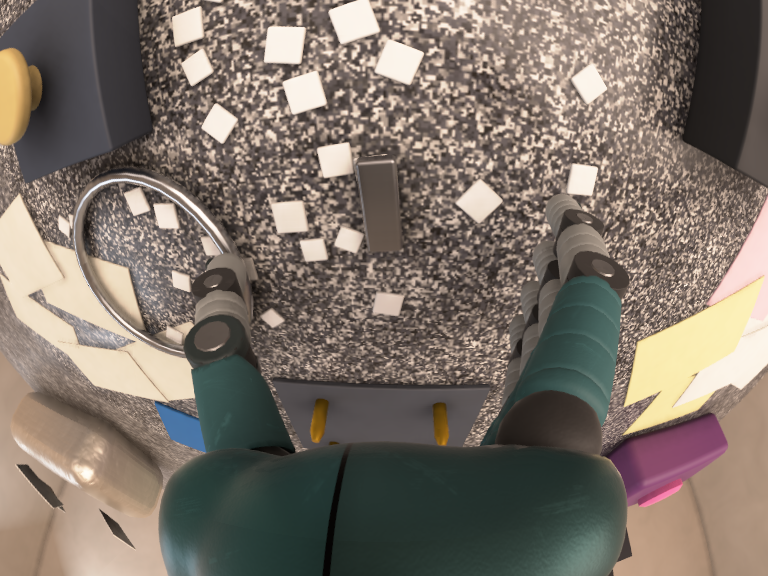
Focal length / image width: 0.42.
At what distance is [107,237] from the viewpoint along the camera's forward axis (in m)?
0.17

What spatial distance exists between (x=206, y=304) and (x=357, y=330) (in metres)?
0.12

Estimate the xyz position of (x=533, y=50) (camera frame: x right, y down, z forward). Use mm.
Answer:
(65, -103, 103)

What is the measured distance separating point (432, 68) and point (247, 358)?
0.13 metres

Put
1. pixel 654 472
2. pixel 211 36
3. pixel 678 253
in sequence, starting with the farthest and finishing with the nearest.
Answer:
1. pixel 654 472
2. pixel 678 253
3. pixel 211 36

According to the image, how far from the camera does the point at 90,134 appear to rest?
0.305 ft

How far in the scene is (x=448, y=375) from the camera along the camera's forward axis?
0.793 feet

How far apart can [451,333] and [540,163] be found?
0.400 feet

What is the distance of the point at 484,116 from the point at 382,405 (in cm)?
22.7

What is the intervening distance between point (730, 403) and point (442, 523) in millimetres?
789

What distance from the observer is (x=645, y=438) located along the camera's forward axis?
1.106 ft

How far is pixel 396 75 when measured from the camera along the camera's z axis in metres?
0.11

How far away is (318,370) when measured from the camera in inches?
9.57

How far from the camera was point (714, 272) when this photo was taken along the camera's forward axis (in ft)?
0.55

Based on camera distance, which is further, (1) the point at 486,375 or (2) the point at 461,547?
(1) the point at 486,375

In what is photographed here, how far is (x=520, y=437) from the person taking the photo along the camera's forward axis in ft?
0.14

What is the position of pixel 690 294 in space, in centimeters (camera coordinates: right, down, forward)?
(25.4, 0.5, 18.3)

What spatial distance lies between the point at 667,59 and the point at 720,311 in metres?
0.24

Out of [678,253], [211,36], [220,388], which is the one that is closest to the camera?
[220,388]

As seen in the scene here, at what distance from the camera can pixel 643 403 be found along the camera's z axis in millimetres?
290

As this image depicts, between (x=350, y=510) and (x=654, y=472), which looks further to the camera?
(x=654, y=472)

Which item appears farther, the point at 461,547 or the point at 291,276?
the point at 291,276

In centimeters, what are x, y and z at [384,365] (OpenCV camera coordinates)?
(0.0, 5.8, 23.5)
